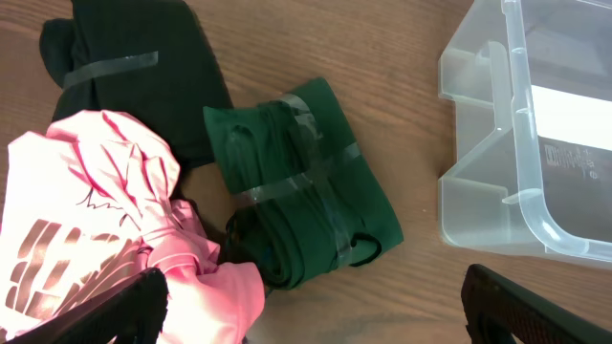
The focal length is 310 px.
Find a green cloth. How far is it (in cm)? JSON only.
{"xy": [281, 237], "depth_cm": 23.2}
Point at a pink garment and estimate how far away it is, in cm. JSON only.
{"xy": [94, 225], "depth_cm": 22.5}
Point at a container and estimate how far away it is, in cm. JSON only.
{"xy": [526, 185], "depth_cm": 18.6}
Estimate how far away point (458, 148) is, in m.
0.335
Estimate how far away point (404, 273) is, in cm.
28.9
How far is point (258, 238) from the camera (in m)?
0.236
